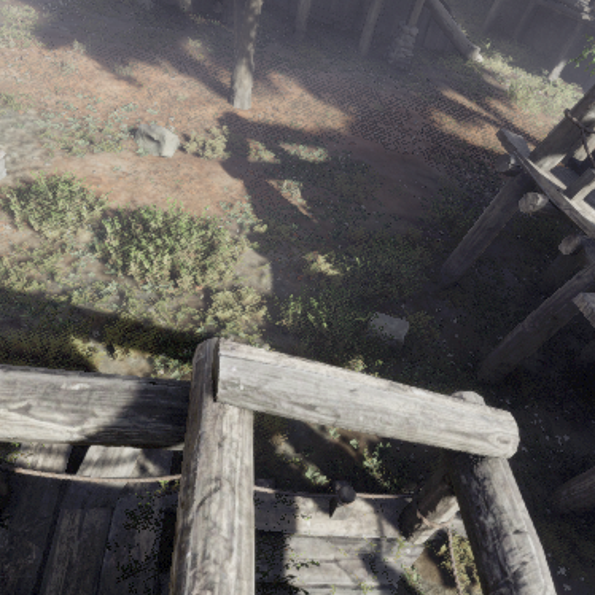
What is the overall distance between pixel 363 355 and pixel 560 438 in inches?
133

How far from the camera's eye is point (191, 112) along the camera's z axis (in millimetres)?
12637

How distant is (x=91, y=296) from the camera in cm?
801

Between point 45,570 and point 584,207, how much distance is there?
25.6ft

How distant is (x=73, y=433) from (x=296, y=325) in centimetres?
470

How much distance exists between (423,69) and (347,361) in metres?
14.9

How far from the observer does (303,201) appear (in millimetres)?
11024

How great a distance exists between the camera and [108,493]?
5.38m

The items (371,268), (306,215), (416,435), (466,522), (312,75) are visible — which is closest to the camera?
(416,435)

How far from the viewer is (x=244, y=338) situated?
7955 mm

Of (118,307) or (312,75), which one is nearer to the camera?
(118,307)

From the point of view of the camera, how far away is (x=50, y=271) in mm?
8119

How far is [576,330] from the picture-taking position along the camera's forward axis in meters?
9.88

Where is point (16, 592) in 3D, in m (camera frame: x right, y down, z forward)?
(-2.52, 2.69, 4.60)

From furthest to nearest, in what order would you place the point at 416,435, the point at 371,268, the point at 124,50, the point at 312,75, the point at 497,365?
1. the point at 312,75
2. the point at 124,50
3. the point at 371,268
4. the point at 497,365
5. the point at 416,435

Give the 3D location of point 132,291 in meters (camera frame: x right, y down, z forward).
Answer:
(-2.48, -0.04, 8.12)

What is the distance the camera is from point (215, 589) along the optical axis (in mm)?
2301

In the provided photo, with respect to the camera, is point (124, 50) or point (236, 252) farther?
point (124, 50)

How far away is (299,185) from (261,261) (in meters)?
2.78

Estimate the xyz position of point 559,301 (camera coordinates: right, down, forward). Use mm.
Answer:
(3620, 69, 6741)

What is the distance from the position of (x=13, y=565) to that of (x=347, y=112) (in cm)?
1309

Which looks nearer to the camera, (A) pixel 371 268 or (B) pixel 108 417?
(B) pixel 108 417

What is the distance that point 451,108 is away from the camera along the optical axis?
1667 centimetres
